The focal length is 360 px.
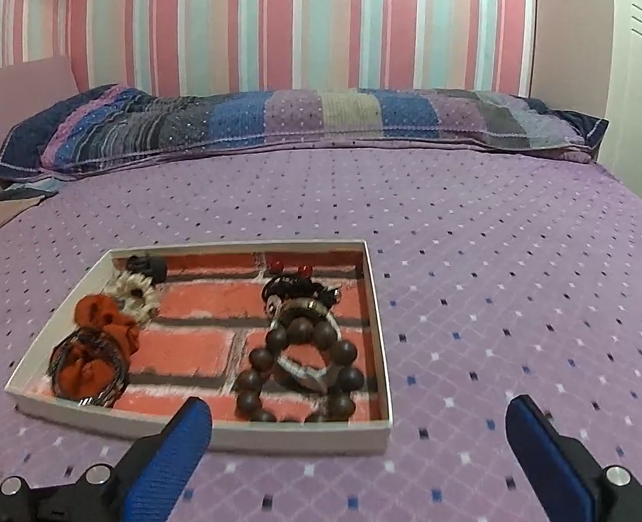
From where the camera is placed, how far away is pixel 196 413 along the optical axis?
101 mm

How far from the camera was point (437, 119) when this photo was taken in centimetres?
95.9

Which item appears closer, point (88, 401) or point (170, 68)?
point (88, 401)

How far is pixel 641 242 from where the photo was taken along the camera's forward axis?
0.47m

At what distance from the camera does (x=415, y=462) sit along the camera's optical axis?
0.663ft

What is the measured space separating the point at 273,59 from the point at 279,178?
3.316 ft

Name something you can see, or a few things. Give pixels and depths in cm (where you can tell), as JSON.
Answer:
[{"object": "orange scrunchie", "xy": [121, 334], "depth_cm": 27.7}, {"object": "dark wooden bead bracelet", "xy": [298, 372]}, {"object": "white tray", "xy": [298, 440], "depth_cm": 20.3}]

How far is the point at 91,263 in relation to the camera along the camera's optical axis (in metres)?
0.47

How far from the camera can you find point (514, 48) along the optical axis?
1.30 metres

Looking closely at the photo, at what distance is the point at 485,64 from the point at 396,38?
0.43m

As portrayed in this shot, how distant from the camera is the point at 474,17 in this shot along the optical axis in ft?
4.12

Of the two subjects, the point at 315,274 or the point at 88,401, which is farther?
the point at 315,274

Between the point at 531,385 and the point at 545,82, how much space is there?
1.59 m

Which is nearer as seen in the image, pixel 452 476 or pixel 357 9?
pixel 452 476

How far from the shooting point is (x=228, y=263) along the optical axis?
0.42m

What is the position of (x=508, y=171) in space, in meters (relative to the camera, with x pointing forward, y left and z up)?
(0.779, -0.451, 0.231)

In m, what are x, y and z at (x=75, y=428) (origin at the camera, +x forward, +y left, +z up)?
(0.221, 0.206, -0.128)

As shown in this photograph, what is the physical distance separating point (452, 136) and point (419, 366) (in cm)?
87.1
